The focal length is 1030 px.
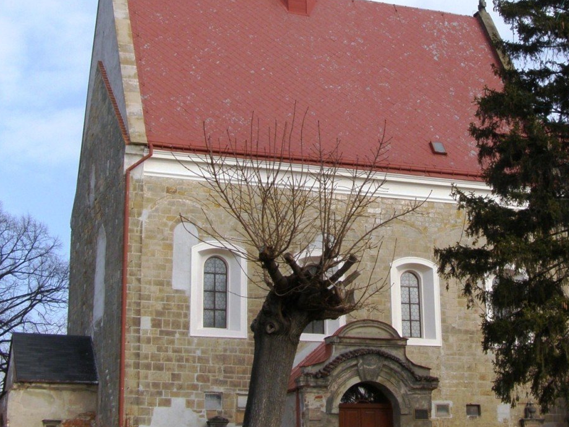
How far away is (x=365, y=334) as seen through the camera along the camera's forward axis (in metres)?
18.9

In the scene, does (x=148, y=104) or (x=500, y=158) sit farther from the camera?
(x=148, y=104)

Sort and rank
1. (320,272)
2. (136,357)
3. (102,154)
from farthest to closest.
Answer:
(102,154) > (136,357) > (320,272)

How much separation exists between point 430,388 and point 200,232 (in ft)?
16.8

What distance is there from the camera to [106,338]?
65.5ft

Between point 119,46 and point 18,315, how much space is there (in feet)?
41.2

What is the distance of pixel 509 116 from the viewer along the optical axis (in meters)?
15.6

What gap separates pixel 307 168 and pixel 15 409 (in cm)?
690

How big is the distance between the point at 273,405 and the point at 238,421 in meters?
8.04

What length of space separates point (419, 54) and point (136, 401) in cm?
1104

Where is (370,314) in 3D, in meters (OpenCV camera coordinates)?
(1.67, 1.95, 20.01)

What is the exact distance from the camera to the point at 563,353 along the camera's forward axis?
13.8 meters

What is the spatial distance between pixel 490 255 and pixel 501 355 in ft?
5.06

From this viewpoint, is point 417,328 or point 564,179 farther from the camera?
point 417,328

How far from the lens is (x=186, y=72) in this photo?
2127cm

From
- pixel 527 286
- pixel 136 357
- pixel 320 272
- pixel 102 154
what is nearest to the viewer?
pixel 320 272

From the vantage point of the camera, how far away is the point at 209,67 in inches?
853

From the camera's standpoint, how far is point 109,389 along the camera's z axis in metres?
19.1

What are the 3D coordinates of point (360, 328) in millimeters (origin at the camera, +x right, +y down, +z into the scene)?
(1384, 2089, 18872)

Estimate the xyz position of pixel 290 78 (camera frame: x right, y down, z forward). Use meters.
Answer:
(0.12, -2.91, 22.19)

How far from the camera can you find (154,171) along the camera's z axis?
1945 centimetres

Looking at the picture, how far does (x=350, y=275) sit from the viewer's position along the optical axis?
37.6 feet

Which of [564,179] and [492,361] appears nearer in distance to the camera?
[564,179]
